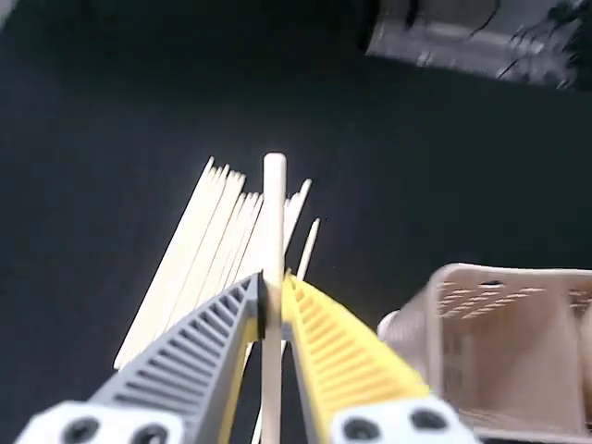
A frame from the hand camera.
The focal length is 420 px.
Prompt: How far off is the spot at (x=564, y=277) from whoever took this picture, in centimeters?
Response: About 23.8 centimeters.

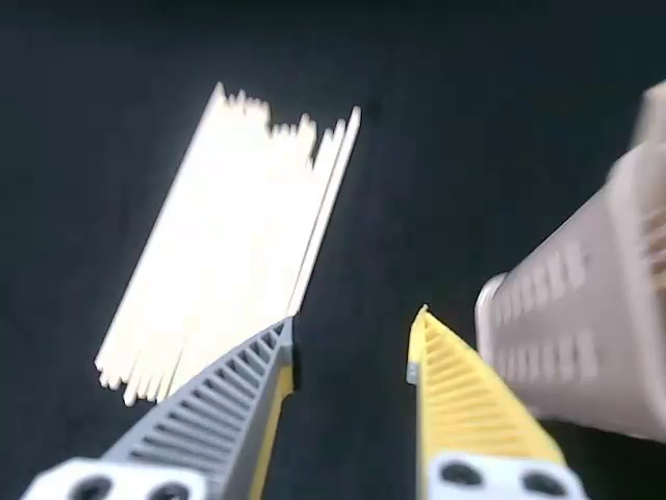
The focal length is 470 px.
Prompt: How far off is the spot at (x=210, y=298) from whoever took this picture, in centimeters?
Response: About 27.6 centimeters.

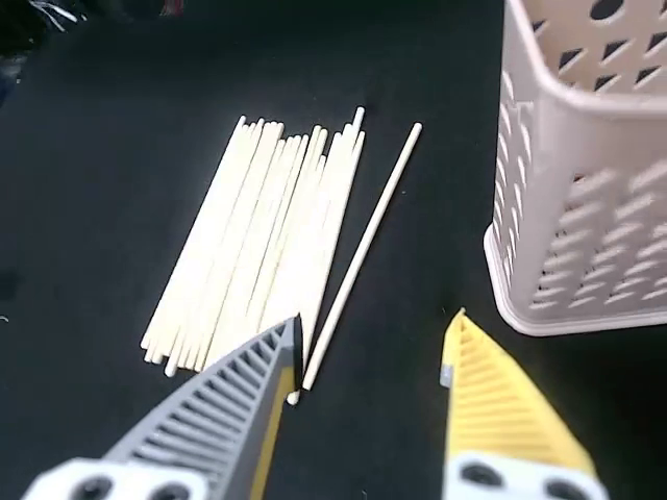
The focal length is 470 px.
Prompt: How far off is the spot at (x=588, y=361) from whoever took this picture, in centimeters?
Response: About 23.6 centimeters.

